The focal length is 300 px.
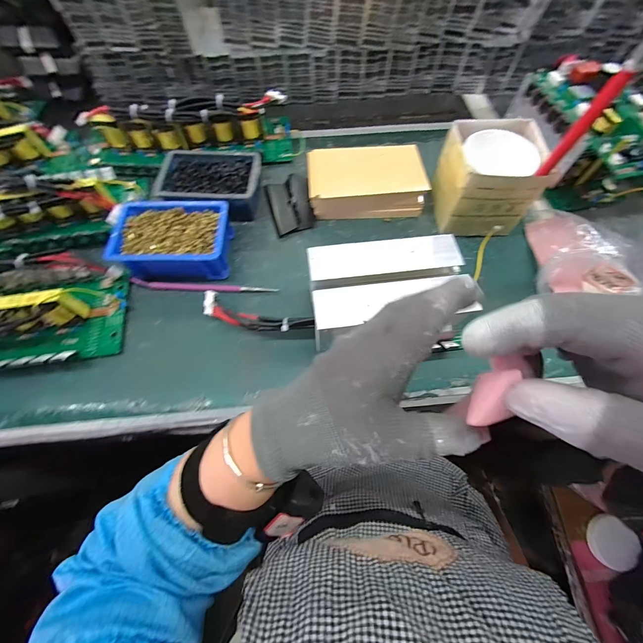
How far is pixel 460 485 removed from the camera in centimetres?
44.8

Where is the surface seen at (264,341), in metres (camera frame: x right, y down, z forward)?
(-0.075, 0.026, 0.394)

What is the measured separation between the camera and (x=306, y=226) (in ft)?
1.528

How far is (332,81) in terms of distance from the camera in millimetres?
565

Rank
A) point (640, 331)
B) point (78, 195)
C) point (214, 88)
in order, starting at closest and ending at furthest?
point (640, 331) → point (78, 195) → point (214, 88)

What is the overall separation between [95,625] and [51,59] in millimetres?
836

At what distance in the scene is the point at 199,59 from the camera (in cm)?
52.7

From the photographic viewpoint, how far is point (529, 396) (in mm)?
137

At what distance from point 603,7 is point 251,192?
0.645 m

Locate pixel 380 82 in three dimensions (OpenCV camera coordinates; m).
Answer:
(0.113, -0.457, 0.575)

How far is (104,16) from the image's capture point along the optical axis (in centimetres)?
48.3

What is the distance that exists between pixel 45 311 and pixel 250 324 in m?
0.243

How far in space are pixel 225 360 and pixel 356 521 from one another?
248mm

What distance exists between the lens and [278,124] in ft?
1.799

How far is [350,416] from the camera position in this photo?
0.574 feet

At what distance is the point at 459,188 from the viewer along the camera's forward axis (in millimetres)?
388

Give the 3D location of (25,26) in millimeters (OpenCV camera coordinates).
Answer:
(-502, -500, 510)

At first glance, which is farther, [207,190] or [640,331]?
[207,190]

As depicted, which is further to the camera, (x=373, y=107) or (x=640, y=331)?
(x=373, y=107)

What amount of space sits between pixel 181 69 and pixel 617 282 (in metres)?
0.760

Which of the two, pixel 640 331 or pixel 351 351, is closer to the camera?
pixel 640 331

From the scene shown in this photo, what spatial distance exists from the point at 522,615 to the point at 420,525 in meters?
0.142

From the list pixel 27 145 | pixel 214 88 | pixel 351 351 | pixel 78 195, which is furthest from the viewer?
pixel 214 88
